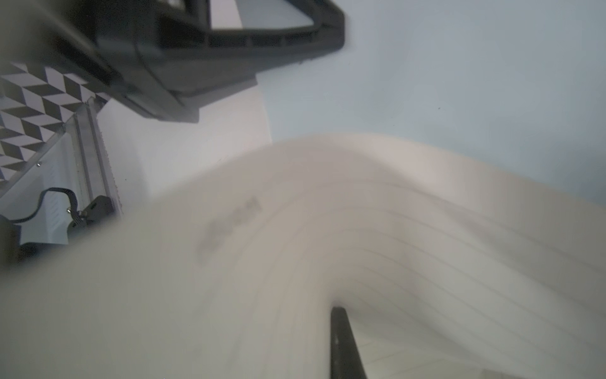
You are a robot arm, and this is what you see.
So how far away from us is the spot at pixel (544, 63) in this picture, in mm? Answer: 78 mm.
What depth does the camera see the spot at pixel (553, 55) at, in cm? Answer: 7.7 cm.
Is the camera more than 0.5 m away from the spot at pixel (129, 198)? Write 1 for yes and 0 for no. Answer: 0
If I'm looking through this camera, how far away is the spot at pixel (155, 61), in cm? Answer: 7.6 cm.
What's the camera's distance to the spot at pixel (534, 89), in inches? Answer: 3.2 in.
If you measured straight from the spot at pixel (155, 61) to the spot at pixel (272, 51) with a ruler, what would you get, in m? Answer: 0.045 m.
